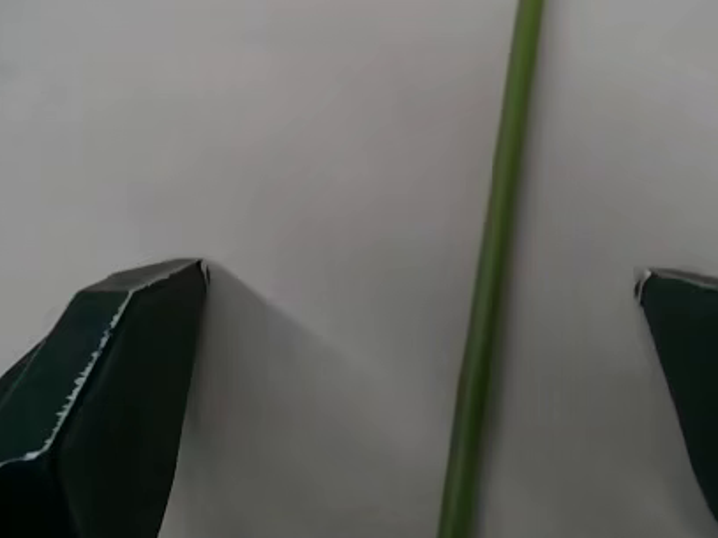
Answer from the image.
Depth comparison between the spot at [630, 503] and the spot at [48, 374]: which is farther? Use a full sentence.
Of the spot at [630, 503] and the spot at [48, 374], the one with the larger depth is the spot at [630, 503].
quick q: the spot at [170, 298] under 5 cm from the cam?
nope
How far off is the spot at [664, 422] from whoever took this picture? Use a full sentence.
The z-distance from the camera to the spot at [664, 422] is 9.5 cm.
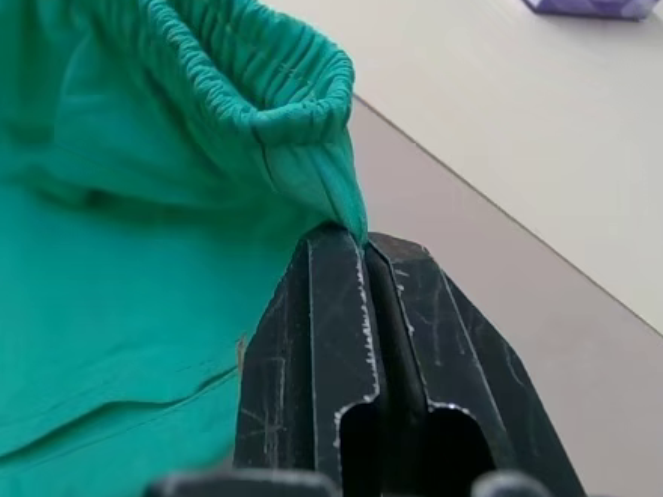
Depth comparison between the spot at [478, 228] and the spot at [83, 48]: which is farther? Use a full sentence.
Of the spot at [478, 228] and the spot at [83, 48], the one with the larger depth is the spot at [478, 228].
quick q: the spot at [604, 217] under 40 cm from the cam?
yep
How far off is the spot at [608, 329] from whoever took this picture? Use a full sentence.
The z-distance from the camera to the spot at [608, 329] is 25.0 cm.
